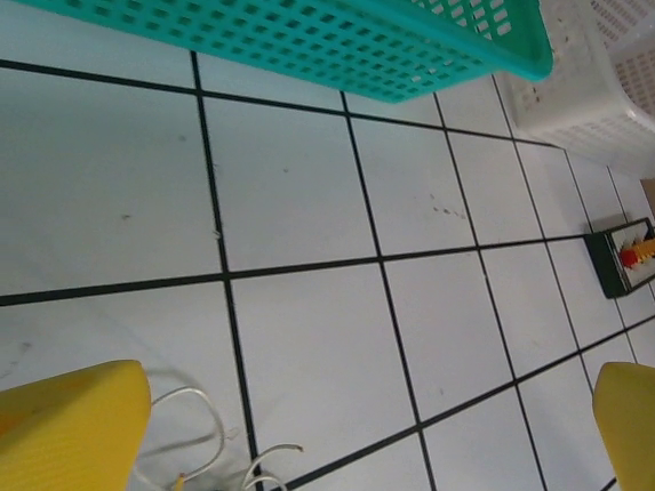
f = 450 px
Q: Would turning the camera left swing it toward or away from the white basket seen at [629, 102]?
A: away from
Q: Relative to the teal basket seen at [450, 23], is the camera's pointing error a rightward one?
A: no
